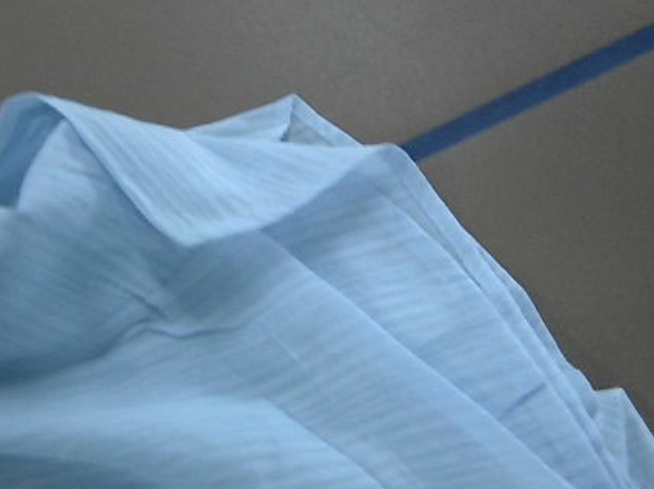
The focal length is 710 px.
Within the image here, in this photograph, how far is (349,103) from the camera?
0.924 feet

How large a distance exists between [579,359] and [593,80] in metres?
0.11

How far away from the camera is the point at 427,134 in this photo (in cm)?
27.5

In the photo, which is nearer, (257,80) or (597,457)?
(597,457)

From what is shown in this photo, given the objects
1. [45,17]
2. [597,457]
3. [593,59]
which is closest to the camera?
[597,457]

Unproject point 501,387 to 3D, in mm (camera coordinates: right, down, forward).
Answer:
(58, 48, 244)

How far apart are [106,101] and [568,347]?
20.3cm

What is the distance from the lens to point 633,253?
0.26 m

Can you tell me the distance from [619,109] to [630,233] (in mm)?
49

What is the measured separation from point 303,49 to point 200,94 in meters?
0.05

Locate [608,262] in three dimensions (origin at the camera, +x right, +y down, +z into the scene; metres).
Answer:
(0.099, 0.006, 0.257)

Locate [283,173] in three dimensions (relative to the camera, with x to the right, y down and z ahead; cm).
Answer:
(-1.6, -2.6, 26.5)

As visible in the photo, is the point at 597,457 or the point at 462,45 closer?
the point at 597,457

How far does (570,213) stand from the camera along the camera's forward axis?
26.3cm

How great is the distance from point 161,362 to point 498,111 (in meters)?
0.16

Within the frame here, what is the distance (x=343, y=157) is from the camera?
0.27 meters

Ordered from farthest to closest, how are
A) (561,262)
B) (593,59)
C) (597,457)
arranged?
1. (593,59)
2. (561,262)
3. (597,457)

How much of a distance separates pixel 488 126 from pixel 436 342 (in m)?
0.09

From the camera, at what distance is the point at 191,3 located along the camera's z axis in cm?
30.1

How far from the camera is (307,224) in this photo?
26.2 cm

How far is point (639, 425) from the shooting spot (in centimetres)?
23.9

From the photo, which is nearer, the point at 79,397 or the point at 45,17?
the point at 79,397

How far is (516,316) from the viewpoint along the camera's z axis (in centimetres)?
24.7
